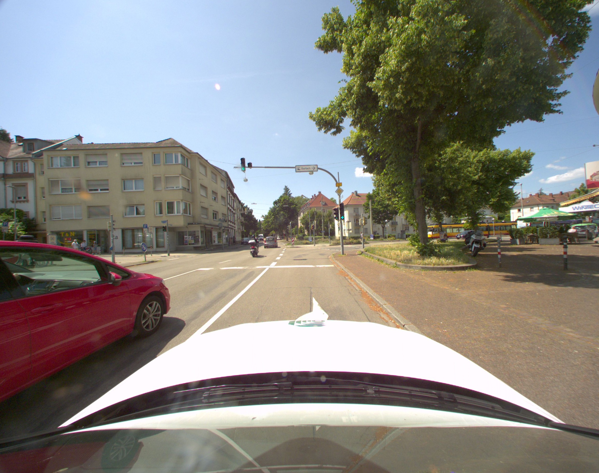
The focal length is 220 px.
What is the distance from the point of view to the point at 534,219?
19.1m

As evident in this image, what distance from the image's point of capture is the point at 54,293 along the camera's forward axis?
225 centimetres

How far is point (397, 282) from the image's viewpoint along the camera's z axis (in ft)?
20.9

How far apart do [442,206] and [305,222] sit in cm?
4954

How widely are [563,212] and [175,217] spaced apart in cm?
3525

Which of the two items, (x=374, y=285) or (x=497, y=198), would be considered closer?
(x=374, y=285)

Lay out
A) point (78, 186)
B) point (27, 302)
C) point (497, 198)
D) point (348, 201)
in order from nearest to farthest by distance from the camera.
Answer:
point (27, 302) < point (497, 198) < point (78, 186) < point (348, 201)

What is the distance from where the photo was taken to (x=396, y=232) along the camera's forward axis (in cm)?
6637

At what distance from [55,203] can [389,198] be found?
35.8 metres

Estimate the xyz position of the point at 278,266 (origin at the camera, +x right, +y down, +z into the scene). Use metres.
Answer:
(-1.22, 1.49, 10.89)

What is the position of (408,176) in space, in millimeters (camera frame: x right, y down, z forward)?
(4470, -2455, 9518)

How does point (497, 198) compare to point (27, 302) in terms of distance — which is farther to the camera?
point (497, 198)

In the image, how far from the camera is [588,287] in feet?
15.4

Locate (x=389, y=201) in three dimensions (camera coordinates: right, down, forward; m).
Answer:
(7.54, -2.96, 19.75)

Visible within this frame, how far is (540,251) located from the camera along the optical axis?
39.5 ft

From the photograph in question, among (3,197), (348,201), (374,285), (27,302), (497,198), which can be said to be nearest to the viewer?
(27,302)

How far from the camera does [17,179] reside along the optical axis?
27758 mm

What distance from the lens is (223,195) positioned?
39.2 m

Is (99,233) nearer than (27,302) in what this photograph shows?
No

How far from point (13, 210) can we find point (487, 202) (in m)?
54.6

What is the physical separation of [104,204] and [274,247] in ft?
65.9

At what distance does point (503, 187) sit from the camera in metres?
24.5

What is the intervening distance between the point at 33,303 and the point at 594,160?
69.3 feet
